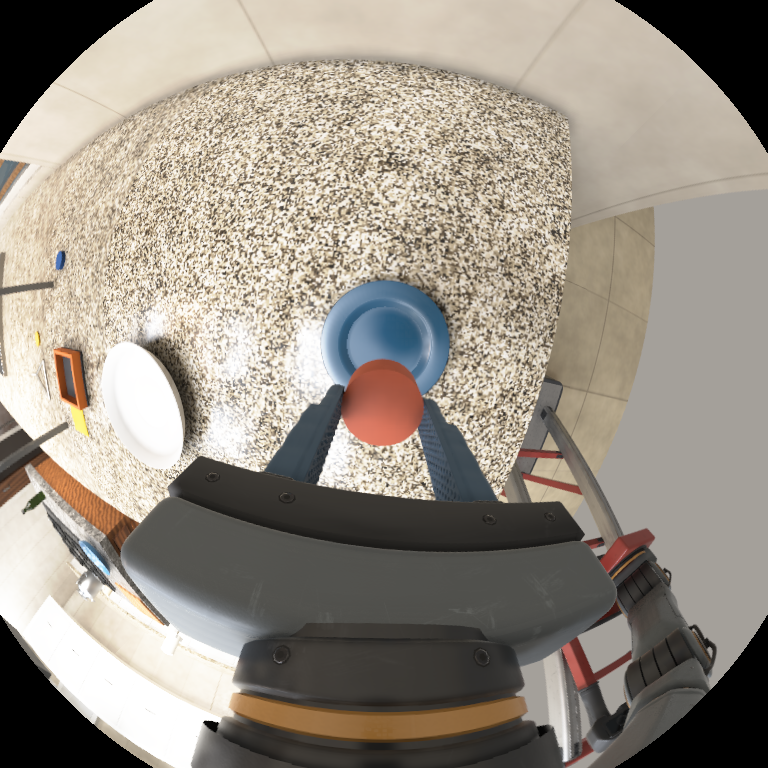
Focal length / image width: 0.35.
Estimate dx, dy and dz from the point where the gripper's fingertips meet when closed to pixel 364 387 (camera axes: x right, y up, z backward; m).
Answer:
(-0.012, 0.015, 0.019)

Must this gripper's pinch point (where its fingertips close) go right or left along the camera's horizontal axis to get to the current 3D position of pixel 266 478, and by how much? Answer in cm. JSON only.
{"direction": "left", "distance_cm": 3.3}

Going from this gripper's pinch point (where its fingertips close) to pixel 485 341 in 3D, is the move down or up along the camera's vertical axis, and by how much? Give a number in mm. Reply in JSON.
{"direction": "up", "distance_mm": 80}

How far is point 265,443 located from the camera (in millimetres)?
427

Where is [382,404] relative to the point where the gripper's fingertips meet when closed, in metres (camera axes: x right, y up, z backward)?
(0.001, 0.003, 0.015)

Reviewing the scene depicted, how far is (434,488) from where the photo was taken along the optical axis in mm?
131

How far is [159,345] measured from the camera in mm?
374

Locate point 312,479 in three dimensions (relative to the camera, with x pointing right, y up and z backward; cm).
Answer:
(-3.0, -4.0, -10.5)

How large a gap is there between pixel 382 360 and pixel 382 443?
0.065 meters

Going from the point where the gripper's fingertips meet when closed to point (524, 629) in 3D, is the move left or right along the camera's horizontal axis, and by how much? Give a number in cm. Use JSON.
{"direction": "right", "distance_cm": 3.1}

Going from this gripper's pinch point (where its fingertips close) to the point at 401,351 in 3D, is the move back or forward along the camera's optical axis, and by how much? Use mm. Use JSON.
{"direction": "forward", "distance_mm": 170}

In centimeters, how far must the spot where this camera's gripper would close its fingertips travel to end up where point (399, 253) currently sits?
24.0

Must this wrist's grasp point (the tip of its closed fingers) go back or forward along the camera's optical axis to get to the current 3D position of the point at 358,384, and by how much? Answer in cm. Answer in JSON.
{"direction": "back", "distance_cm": 1.9}

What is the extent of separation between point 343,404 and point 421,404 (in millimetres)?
56

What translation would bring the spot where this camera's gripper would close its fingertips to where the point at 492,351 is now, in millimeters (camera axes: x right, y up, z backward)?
(165, 66, -175)

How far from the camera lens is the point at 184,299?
352 mm

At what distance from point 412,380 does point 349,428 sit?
2.31 inches

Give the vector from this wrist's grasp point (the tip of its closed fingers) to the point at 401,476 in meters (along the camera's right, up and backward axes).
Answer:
(0.032, -0.142, -0.238)

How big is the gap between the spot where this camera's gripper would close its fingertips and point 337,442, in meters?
0.242

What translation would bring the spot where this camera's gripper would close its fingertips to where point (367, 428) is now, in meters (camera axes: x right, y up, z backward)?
(-0.011, -0.016, 0.009)
